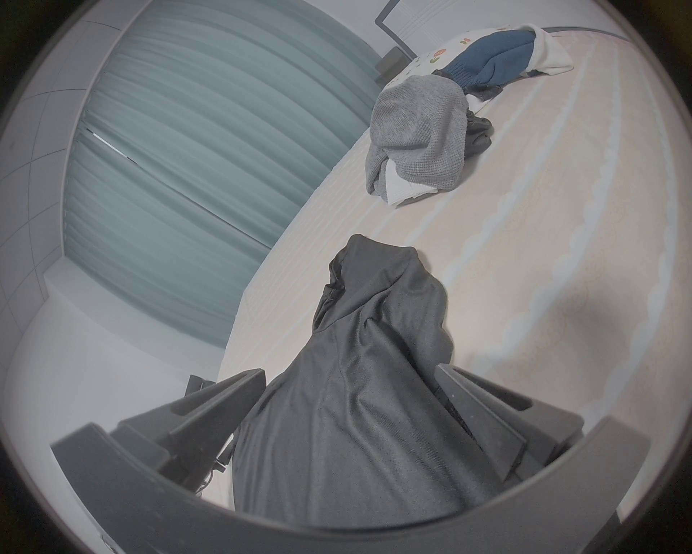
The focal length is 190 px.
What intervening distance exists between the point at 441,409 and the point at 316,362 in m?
0.17

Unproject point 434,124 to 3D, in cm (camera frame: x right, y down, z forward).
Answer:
(10.0, -17.0, 15.9)

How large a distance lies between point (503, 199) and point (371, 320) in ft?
0.59

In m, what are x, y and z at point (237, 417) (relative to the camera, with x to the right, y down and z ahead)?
(-0.046, 0.060, 0.061)

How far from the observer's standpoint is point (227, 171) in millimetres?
1073

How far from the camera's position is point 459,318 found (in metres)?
0.13

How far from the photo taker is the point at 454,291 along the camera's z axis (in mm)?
145

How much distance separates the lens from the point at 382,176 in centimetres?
29.4

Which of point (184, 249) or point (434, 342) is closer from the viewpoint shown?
point (434, 342)

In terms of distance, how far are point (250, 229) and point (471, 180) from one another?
4.900 feet

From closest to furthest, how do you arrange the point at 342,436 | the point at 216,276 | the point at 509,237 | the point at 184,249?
the point at 509,237 → the point at 342,436 → the point at 184,249 → the point at 216,276

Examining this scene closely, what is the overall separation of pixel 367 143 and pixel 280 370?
2.676 feet

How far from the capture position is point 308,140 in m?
1.09

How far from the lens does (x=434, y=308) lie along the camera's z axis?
145 mm

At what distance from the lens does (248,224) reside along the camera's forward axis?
51.96 inches

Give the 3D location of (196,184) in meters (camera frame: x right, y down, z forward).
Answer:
(-1.090, -0.678, 1.057)

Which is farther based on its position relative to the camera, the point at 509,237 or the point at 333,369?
the point at 333,369

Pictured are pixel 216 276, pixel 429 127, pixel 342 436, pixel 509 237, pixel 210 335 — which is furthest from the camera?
pixel 210 335

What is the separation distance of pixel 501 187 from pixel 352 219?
0.28 metres

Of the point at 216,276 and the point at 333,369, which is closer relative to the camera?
the point at 333,369

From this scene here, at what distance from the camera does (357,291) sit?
23.0 centimetres

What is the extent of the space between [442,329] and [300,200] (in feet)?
4.56

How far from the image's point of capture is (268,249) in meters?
1.47
